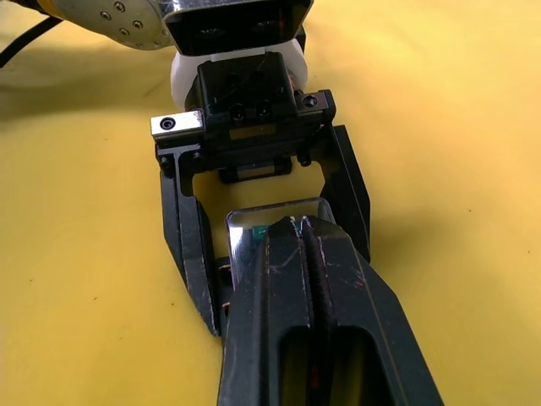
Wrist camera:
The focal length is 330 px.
1. Distance of the spot at <197, 132> relative to the spot at <196, 104> (cm)?
2.1
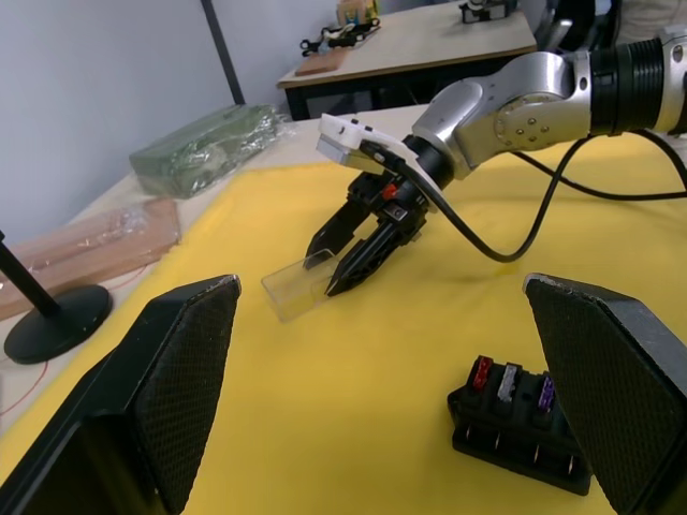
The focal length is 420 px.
2. Distance of the spot at <499, 152> relative to the spot at <4, 373> (cm)?
48.0
